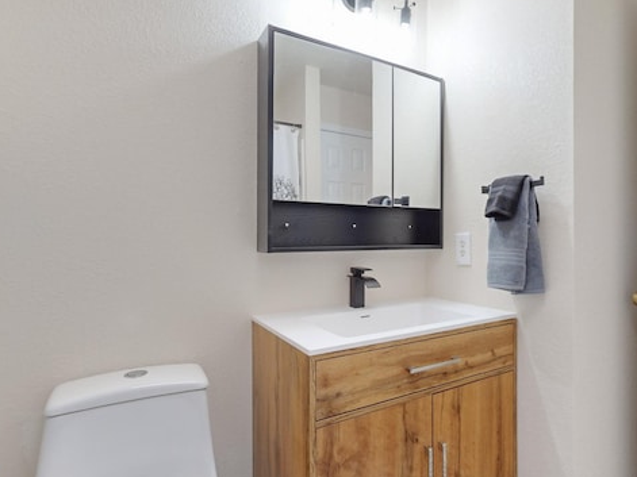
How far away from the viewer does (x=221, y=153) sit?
1.31 meters

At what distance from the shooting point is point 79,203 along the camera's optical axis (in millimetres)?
1078

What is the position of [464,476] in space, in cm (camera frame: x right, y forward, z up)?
(48, 128, -79)

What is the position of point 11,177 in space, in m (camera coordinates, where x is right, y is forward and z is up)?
(-0.88, 0.99, 0.18)

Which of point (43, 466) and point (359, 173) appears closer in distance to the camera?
point (43, 466)

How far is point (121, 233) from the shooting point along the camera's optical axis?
3.73 feet

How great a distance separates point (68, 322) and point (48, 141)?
0.55 metres

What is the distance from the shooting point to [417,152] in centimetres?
171

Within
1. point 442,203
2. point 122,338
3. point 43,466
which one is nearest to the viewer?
point 43,466

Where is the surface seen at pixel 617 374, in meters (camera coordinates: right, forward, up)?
(1.11, 1.48, -0.51)

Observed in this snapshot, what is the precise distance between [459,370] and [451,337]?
0.40ft

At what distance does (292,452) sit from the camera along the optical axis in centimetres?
106

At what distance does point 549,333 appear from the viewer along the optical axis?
136 cm

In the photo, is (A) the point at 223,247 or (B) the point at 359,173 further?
(B) the point at 359,173

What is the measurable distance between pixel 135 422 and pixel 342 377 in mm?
603

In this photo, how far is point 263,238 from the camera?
134 centimetres

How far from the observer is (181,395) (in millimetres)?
1075

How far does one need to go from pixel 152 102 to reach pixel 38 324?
777 millimetres

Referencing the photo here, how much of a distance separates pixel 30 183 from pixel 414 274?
1559 millimetres

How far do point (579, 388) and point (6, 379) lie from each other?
71.0 inches

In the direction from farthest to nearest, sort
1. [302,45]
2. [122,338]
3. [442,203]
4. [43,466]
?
[442,203] → [302,45] → [122,338] → [43,466]

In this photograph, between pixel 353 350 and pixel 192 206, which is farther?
pixel 192 206

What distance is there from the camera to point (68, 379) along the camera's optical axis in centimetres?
106
